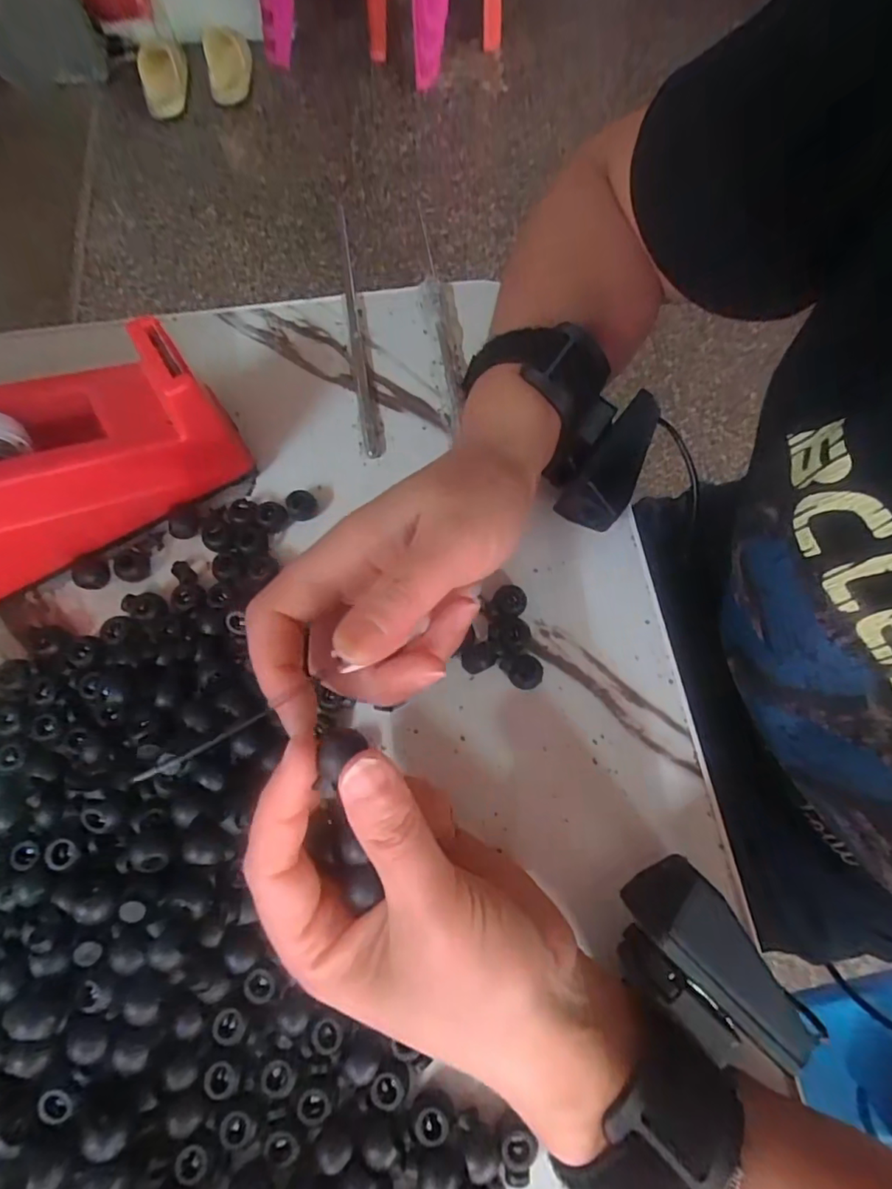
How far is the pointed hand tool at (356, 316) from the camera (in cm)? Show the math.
Edges: (339, 208), (381, 454)
Physical span across the view ≈ 14.5 cm
Span in pixels = √((381 - 339)² + (454 - 208)²) = 250 px
Focal length ≈ 570 px
Depth = focal length · physical span / span in pixels = 570 · 14.5 / 250 = 33.1 cm
